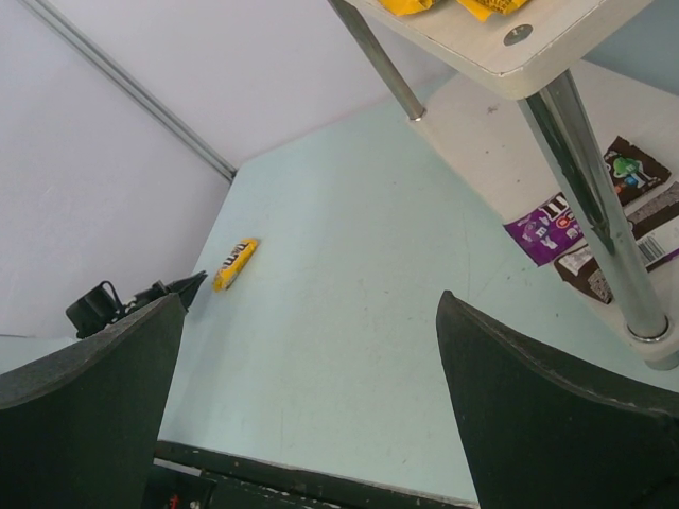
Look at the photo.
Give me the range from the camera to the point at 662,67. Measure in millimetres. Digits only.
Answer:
575
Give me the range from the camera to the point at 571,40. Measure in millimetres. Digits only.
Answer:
185
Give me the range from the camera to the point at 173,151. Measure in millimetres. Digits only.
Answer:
1130
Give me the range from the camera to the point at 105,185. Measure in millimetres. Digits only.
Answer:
978
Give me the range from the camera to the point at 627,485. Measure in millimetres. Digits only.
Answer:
65
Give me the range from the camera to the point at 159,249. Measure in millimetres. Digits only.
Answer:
1063
